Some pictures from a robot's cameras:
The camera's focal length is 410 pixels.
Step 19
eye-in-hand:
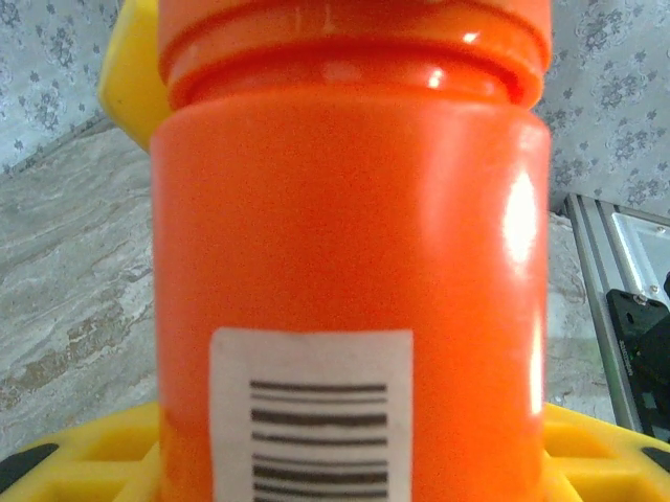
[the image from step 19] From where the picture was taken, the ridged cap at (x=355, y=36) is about 4.5cm away.
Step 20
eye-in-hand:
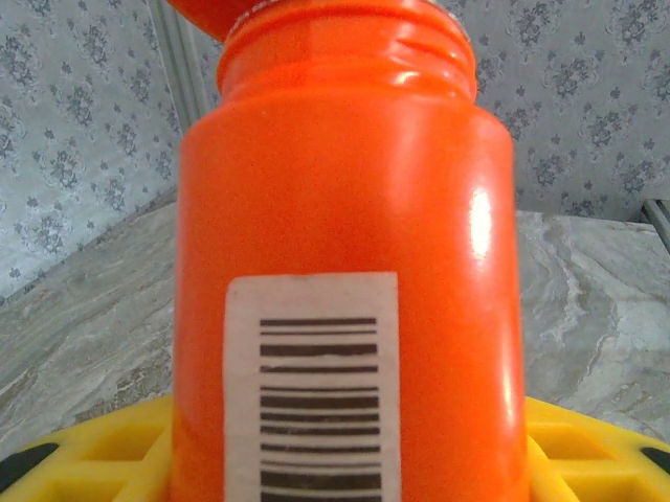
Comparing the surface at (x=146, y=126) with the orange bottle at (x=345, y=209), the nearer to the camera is the orange bottle at (x=345, y=209).
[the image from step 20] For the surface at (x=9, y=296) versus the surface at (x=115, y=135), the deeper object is the surface at (x=115, y=135).
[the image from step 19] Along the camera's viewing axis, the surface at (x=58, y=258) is 41.8cm out.
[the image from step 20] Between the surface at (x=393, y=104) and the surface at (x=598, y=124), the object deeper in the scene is the surface at (x=598, y=124).
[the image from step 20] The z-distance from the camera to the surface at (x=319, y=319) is 4.3cm.
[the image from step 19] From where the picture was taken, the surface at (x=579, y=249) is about 56.5cm away.
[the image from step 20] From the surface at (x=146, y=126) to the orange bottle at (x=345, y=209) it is 70.8cm.
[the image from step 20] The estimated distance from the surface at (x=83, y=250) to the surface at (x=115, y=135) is 17.5cm.
